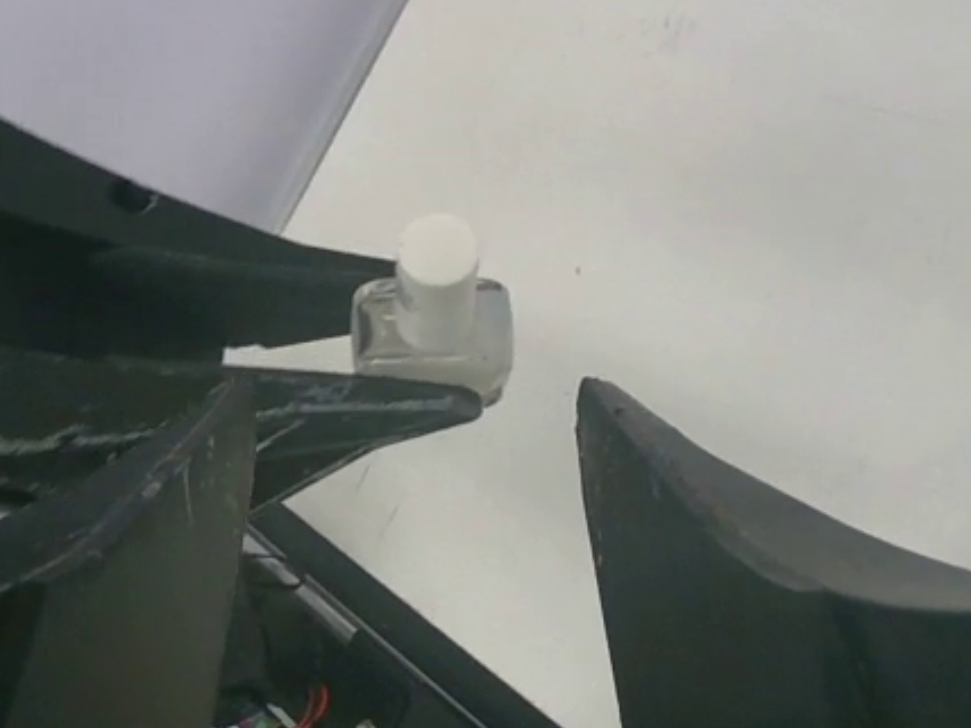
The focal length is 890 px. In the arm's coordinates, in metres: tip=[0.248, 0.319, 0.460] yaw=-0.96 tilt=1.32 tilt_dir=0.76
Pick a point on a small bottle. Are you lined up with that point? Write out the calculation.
Small bottle: pixel (432, 323)
Spot straight below the gripper: (826, 584)
Gap right in the picture ≈ -0.007 m
Gap up in the picture ≈ 0.022 m
Picture right, in the arm's axes = (cos(yaw), sin(yaw)) = (cos(-0.96), sin(-0.96)) = (0.574, -0.819)
Picture up, in the arm's axes = (-sin(yaw), cos(yaw)) = (0.819, 0.574)
Move = gap right × picture right + gap up × picture up = -0.007 × (0.574, -0.819) + 0.022 × (0.819, 0.574) = (0.014, 0.018) m
Target = tip + move = (0.248, 0.319) + (0.014, 0.018) = (0.262, 0.337) m
Distance to move = √(0.014² + 0.018²) = 0.023 m
Lined up (within 0.02 m)? 0.023 ≥ 0.02, so no
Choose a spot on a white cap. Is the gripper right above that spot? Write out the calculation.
White cap: pixel (436, 271)
Spot straight below the gripper: (826, 584)
Gap right in the picture ≈ 0.004 m
Gap up in the picture ≈ 0.024 m
Picture right, in the arm's axes = (cos(yaw), sin(yaw)) = (cos(-0.96), sin(-0.96)) = (0.574, -0.819)
Picture up, in the arm's axes = (-sin(yaw), cos(yaw)) = (0.819, 0.574)
Move = gap right × picture right + gap up × picture up = 0.004 × (0.574, -0.819) + 0.024 × (0.819, 0.574) = (0.022, 0.011) m
Target = tip + move = (0.248, 0.319) + (0.022, 0.011) = (0.270, 0.330) m
Distance to move = √(0.022² + 0.011²) = 0.025 m
Lined up (within 0.02 m)? 0.025 ≥ 0.02, so no
